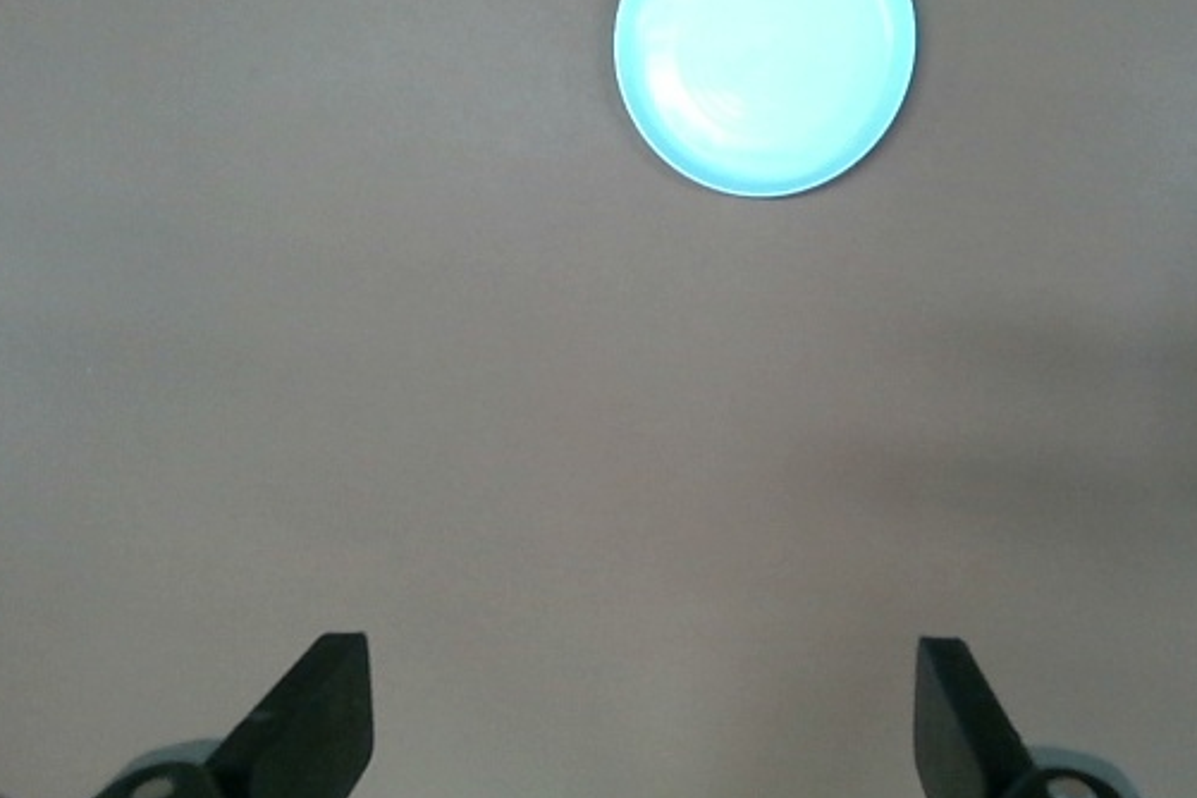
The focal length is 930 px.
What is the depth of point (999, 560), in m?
0.62
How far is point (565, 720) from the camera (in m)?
0.68
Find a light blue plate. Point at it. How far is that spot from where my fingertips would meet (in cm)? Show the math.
Where the fingertips would meet: at (642, 690), depth ≈ 16.4 cm
Light blue plate: at (765, 32), depth ≈ 57.8 cm
Forward = object depth - fingertip depth = 57.8 - 16.4 = 41.4 cm
Right of the fingertips ≈ 5.1 cm
Down from the fingertips ≈ -25.5 cm
Straight-line distance = sqrt(forward^2 + right^2 + down^2) = sqrt(41.4^2 + 5.1^2 + (-25.5)^2) = 48.9 cm
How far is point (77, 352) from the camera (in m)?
0.68
